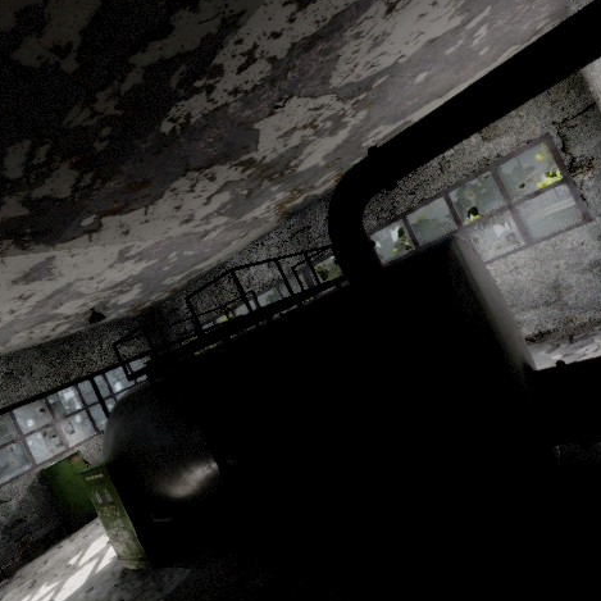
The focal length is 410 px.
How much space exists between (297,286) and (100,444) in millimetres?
39406

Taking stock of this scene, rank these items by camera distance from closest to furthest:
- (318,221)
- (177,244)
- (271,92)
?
(271,92), (177,244), (318,221)

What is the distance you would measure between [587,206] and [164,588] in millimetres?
13027

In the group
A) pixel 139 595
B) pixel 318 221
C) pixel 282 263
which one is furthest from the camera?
pixel 282 263

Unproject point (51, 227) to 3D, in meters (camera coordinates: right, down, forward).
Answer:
(-4.43, -1.30, 6.92)

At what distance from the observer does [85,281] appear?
10.6 m

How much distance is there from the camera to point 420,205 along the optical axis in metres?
13.1

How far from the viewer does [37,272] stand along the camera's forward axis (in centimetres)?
846

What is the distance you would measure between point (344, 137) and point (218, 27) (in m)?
5.69

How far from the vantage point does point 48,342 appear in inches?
612

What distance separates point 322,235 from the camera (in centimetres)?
1477

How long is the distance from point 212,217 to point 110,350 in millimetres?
10259

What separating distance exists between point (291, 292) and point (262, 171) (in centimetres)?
354

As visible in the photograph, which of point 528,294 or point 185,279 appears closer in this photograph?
point 528,294

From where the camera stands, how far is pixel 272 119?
730cm

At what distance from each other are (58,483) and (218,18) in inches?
600

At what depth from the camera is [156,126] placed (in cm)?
573

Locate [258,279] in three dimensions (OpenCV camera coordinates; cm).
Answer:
(-177, -82, 1649)

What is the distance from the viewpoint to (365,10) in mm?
5747

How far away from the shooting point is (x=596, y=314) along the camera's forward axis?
456 inches

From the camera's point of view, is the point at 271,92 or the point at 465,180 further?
the point at 465,180

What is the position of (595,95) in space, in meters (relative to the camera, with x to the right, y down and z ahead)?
(6.66, -4.67, 10.45)

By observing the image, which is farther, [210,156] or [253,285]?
[253,285]
